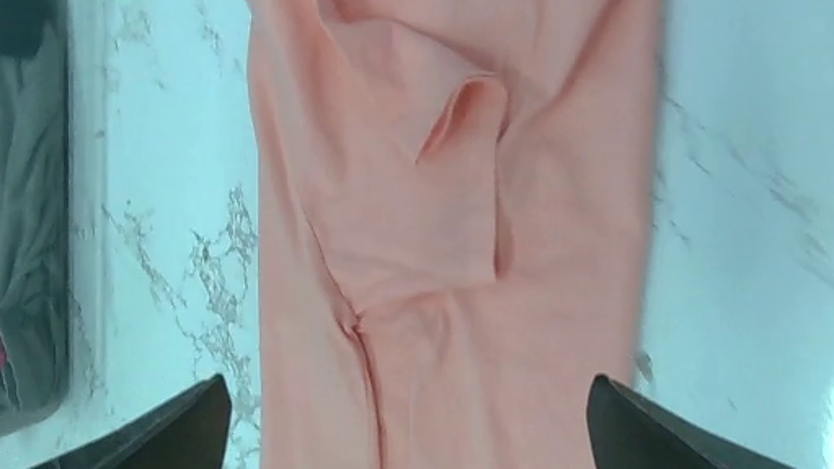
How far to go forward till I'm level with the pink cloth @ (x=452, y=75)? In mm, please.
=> 242
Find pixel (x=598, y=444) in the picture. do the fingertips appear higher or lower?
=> higher
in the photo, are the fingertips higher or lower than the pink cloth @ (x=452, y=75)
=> lower
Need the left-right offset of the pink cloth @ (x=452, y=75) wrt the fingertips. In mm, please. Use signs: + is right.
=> +24
